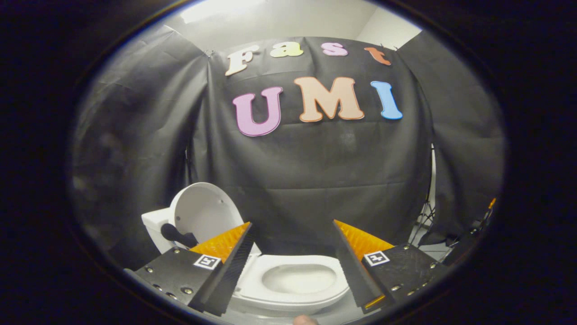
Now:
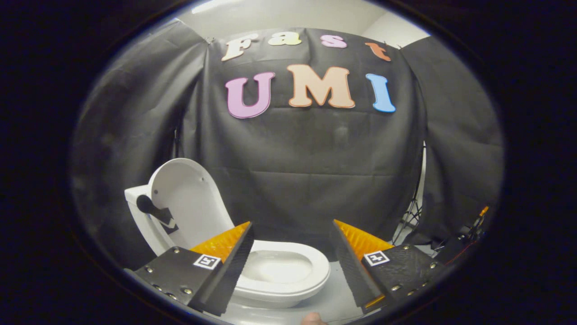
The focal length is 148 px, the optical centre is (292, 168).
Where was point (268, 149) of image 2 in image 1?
[283, 166]
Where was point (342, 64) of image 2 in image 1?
[347, 74]
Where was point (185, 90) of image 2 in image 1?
[191, 108]
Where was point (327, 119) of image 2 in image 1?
[338, 132]
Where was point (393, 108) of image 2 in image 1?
[400, 114]
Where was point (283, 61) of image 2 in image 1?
[288, 74]
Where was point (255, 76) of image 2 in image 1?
[262, 92]
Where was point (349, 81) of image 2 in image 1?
[356, 91]
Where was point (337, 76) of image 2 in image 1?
[344, 87]
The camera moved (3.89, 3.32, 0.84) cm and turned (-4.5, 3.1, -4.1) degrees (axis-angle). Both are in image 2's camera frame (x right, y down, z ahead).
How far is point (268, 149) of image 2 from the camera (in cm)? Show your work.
Match in image 1: (283, 166)
Lens distortion: small
Corrected for the turn = (283, 166) rotated by (4.5, -3.1, 4.1) degrees = (275, 153)
Disparity in x = 275 - 268 = 7 px, too small to triangulate
Depth ~ 75.8 cm
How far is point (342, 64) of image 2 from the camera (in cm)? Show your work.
Match in image 1: (347, 74)
Lens distortion: too large to triangulate
Depth ~ 63.9 cm
